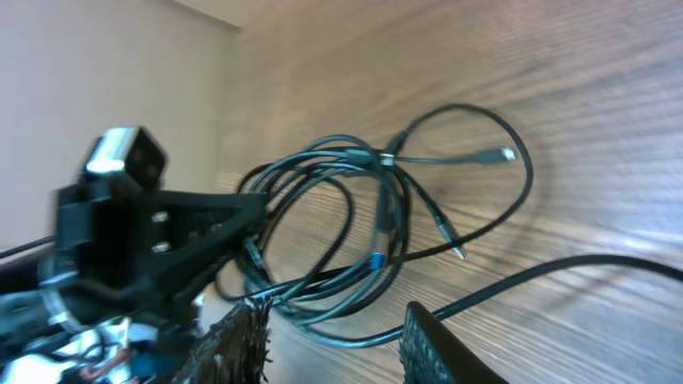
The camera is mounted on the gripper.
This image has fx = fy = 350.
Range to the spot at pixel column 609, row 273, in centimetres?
Around 22.0cm.

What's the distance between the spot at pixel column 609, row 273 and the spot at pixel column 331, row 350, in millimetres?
Around 333mm.

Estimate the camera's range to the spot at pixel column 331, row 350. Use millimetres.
Around 450mm.

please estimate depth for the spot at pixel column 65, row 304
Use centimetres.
Around 17.3cm.

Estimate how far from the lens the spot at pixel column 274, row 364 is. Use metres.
Around 0.570m.

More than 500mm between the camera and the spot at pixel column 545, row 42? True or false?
False.

